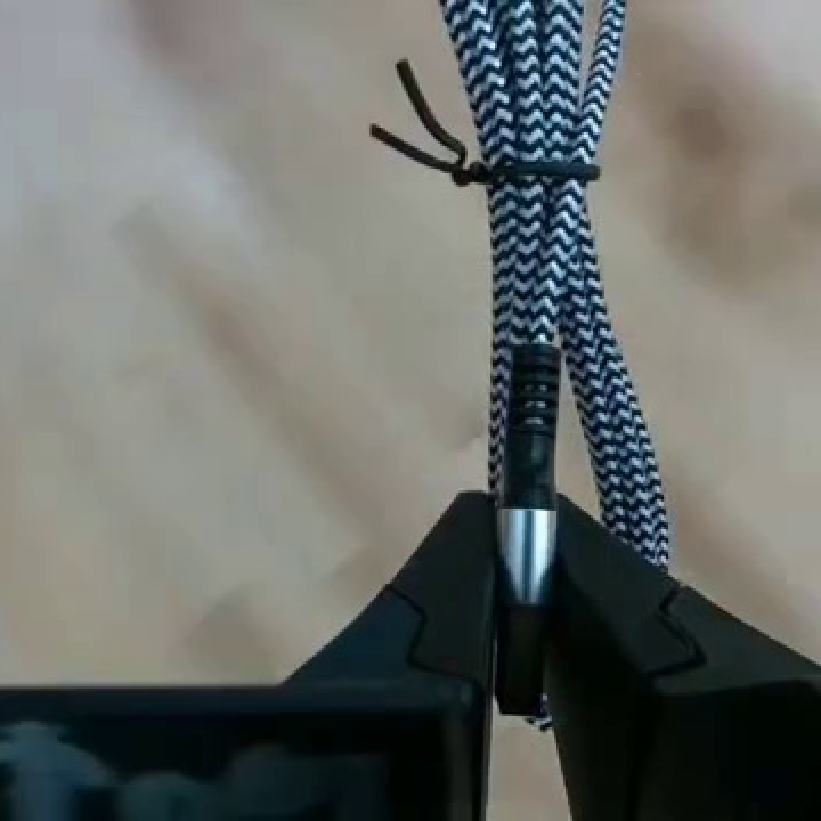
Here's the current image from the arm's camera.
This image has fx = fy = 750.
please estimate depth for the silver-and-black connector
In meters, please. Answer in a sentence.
Measured from the camera, the silver-and-black connector is 0.089 m away.

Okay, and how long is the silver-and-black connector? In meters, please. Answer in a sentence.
The longest measurement of the silver-and-black connector is around 0.045 m.

